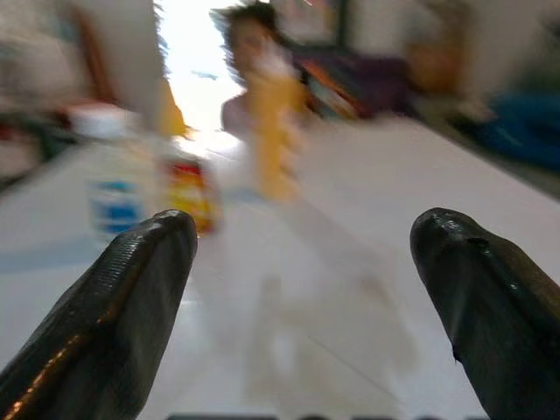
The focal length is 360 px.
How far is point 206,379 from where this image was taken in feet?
0.78

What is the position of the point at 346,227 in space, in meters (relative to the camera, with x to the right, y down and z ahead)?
(0.076, 0.021, 0.420)

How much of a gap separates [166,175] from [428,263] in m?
0.30

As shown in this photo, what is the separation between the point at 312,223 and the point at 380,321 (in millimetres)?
169

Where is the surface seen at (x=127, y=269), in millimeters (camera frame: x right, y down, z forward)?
(-29, 11, 66)

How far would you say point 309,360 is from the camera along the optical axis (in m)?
0.25

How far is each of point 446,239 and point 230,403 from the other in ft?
0.62

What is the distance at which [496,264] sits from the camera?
2.75 inches

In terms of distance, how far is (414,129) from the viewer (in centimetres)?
89.8

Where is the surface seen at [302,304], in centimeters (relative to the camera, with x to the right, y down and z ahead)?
(1.7, 7.9, 30.2)

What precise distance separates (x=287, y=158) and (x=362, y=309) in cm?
22.7

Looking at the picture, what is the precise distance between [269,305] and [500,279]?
24.7 centimetres

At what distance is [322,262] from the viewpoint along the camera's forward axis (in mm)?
358

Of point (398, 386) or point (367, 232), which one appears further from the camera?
point (367, 232)

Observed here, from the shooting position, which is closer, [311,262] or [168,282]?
[168,282]

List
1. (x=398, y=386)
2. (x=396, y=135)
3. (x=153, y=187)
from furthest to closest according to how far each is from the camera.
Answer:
(x=396, y=135) → (x=153, y=187) → (x=398, y=386)

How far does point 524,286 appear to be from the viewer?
6.4cm

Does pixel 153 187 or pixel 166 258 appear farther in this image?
pixel 153 187

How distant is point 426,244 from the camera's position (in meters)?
0.09

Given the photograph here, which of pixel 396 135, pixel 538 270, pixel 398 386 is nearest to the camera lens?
pixel 538 270

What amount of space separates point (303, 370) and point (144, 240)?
0.20 meters

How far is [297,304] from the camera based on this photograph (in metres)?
0.30

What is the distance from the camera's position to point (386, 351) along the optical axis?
0.26 metres
